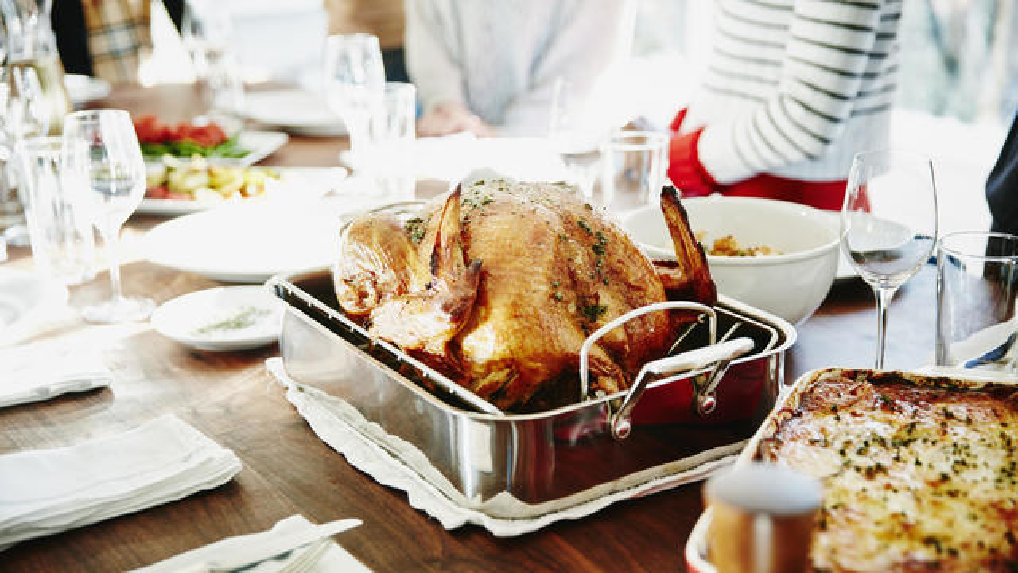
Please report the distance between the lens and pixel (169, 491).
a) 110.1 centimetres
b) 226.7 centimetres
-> a
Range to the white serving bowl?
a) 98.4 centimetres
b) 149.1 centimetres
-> b
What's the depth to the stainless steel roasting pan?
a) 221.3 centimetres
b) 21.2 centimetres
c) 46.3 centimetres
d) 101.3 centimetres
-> d
